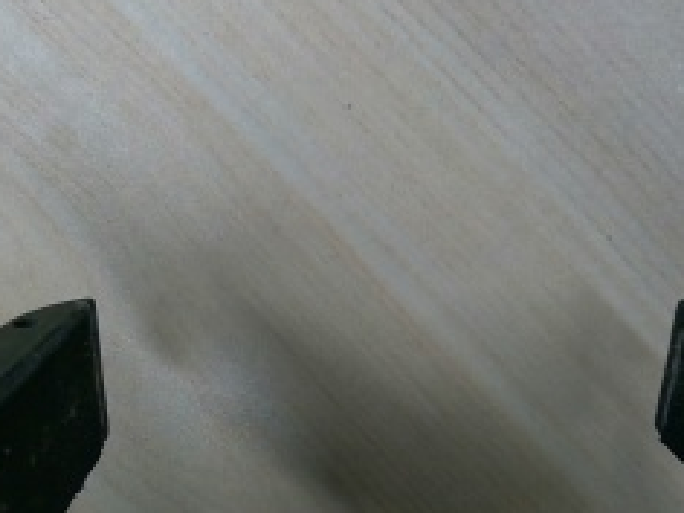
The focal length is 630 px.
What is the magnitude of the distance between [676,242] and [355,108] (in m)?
0.060

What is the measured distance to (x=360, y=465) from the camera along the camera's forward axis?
0.120 m

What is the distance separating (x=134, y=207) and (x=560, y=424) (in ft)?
0.289

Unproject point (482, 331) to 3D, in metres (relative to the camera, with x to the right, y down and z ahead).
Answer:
(0.025, 0.014, 0.114)

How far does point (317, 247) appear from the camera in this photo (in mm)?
114

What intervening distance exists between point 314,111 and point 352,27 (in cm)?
1.5

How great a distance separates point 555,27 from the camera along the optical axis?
106 millimetres

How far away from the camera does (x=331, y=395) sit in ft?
0.387

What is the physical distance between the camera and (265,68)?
4.31 inches

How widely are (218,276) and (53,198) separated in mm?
34

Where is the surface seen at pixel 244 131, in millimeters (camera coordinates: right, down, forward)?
(-17, -22, 111)

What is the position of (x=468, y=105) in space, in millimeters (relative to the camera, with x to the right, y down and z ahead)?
(21, -25, 108)

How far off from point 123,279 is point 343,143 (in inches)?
1.89

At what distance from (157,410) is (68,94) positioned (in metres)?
0.061

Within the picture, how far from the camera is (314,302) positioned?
0.115 metres

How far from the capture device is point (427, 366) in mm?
116

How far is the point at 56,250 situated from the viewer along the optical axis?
0.117 meters

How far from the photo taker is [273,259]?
4.51 inches
